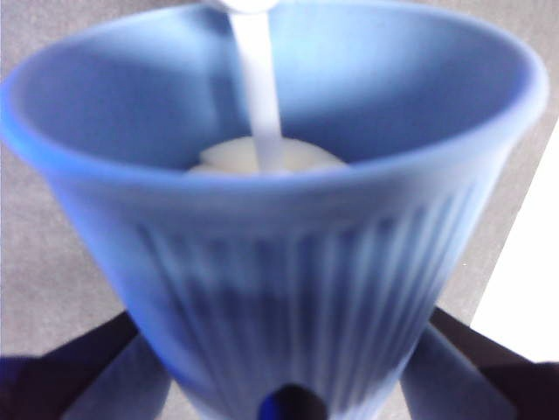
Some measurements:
- How far does pixel (x=289, y=61) sit from pixel (x=365, y=31)?
A) 2 inches
B) 1 inch
C) 4 inches
- B
- In the actual world, pixel (x=107, y=347) is how far from pixel (x=12, y=163)?
A) 3 inches
B) 5 inches
- B
- How much farther from the viewer is pixel (x=12, y=163) than pixel (x=107, y=347)?
A) 2 inches
B) 3 inches
- B
